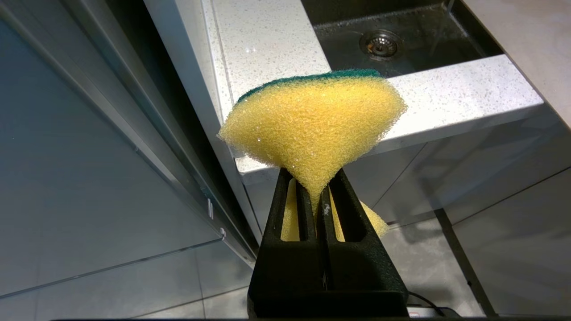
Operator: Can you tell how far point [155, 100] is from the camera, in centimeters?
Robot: 21.9
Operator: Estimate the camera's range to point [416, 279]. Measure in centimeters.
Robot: 106.1
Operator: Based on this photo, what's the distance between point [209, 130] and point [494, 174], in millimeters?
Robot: 807
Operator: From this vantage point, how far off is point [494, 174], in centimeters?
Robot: 78.1
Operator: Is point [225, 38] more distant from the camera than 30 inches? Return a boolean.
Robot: False
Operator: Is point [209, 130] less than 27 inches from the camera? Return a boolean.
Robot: True
